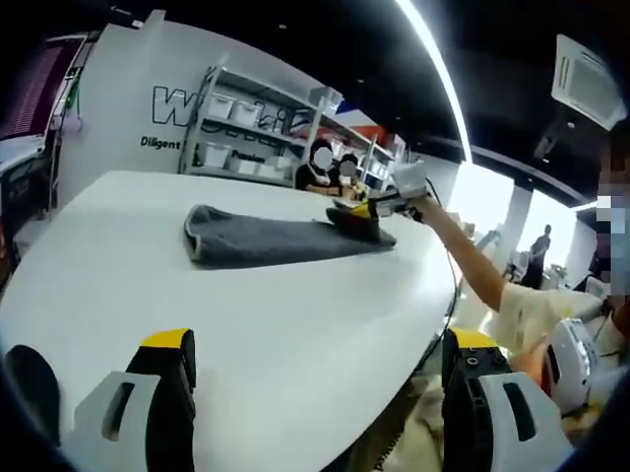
Operator: Which sits in front relative to the camera, pixel x=416, y=359 or pixel x=439, y=124?
Robot: pixel x=416, y=359
Operator: What is the depth value of pixel x=267, y=326?
Robot: 0.6 feet
Operator: I need to know: is pixel x=332, y=123 nearer the camera than pixel x=324, y=98 is? Write 1 for yes and 0 for no.
Robot: 0
